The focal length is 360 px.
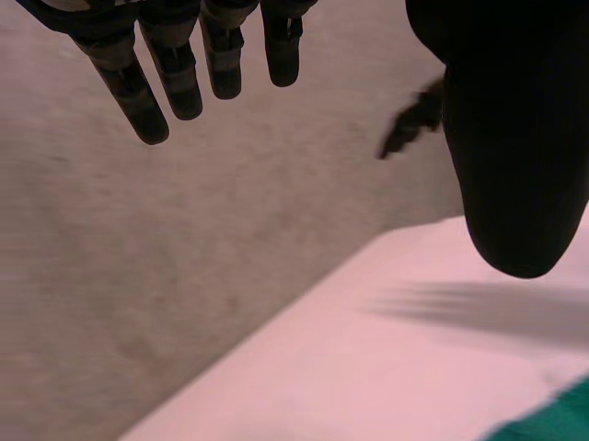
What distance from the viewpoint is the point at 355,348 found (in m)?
0.475

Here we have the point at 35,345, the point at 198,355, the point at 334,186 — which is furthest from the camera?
the point at 334,186

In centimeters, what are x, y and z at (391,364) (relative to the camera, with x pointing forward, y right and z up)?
(40.8, 10.9, -16.0)

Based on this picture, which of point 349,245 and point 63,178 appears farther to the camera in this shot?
point 349,245

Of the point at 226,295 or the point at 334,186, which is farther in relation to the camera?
the point at 334,186

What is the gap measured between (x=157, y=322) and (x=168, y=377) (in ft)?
0.308

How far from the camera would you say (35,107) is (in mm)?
540

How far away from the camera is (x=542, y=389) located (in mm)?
285

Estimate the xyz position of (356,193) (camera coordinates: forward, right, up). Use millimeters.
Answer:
(900, 152, 75)

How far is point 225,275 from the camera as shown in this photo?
68.7cm

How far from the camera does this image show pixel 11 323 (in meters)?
0.500

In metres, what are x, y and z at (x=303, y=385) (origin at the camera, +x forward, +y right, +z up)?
(0.452, 0.010, -0.204)

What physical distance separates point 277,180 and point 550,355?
0.571 metres

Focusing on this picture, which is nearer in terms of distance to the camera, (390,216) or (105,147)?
(105,147)

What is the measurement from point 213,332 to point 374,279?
1.016 ft

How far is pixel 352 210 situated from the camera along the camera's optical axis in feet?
2.906

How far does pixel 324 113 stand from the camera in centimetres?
86.8

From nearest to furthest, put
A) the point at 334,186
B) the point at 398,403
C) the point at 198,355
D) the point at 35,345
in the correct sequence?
the point at 398,403, the point at 35,345, the point at 198,355, the point at 334,186

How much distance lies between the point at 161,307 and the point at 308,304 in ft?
0.893

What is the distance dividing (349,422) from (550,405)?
0.576ft

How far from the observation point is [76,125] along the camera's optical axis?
569mm

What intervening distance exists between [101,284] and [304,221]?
1.360 ft

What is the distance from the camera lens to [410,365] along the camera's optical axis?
1.278ft
